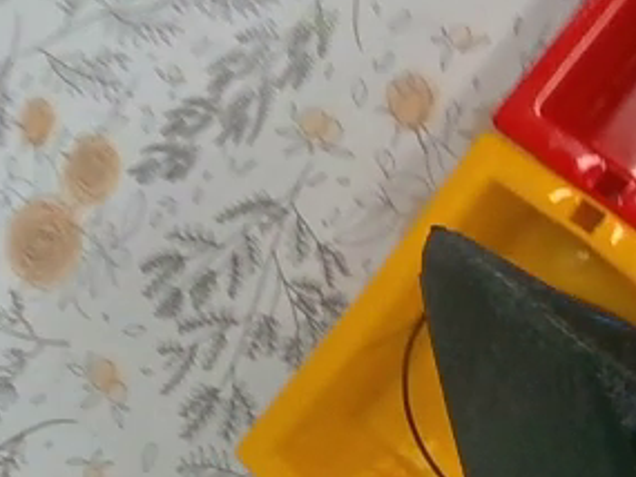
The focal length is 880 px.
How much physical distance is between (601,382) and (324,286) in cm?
24.9

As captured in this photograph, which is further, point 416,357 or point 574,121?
point 416,357

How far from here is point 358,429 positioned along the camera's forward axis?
313 mm

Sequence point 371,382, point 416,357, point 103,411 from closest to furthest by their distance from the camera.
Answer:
point 371,382, point 416,357, point 103,411

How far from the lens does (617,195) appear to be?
0.758ft

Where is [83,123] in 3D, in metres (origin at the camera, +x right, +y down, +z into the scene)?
(-0.104, -0.051, 0.379)

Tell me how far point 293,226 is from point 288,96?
0.051 metres

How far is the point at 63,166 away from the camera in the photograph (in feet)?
1.254

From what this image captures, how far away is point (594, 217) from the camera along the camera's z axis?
9.16 inches

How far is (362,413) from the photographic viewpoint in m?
0.316

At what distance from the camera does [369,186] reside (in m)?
0.334

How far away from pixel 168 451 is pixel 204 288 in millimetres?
67

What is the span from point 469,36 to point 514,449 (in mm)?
233

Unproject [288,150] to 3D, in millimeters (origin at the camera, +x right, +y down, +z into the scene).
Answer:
(-12, -35, 346)

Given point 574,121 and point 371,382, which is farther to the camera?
point 371,382

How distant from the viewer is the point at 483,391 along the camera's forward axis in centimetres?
12.6

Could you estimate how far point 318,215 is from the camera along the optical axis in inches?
13.42

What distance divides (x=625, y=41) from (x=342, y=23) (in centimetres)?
12.3

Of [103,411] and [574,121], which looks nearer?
[574,121]

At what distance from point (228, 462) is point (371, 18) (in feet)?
0.593

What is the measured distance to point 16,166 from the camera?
391 millimetres

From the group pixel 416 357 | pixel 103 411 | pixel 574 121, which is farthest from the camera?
pixel 103 411

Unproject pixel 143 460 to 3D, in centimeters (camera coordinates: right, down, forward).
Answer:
(-7.2, 9.0, 36.2)
